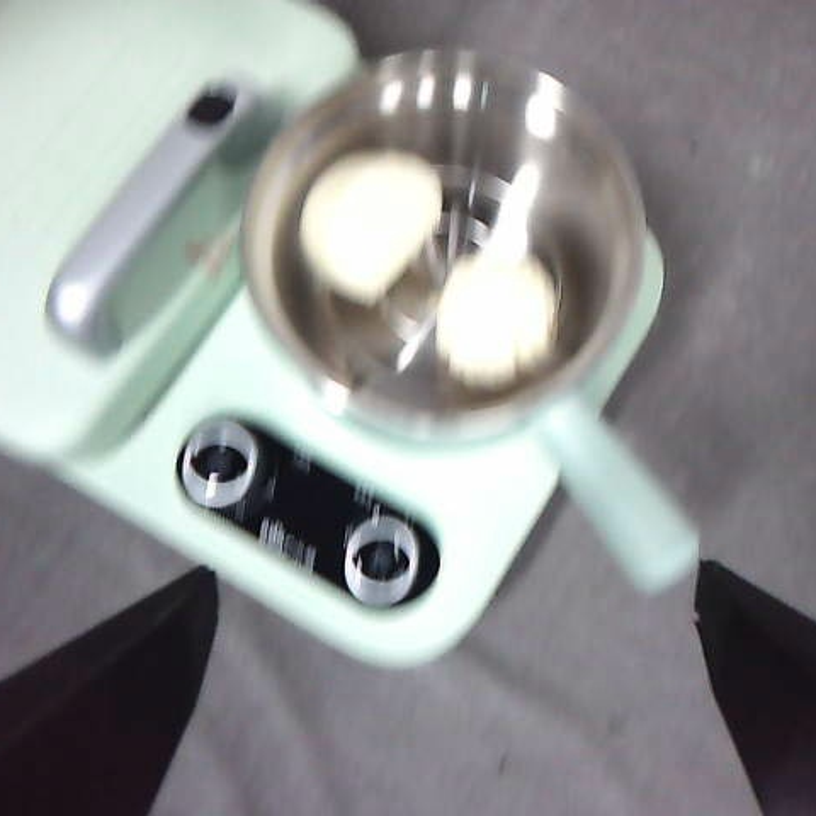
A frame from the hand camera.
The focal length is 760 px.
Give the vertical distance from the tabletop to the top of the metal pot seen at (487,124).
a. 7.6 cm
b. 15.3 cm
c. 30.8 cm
b.

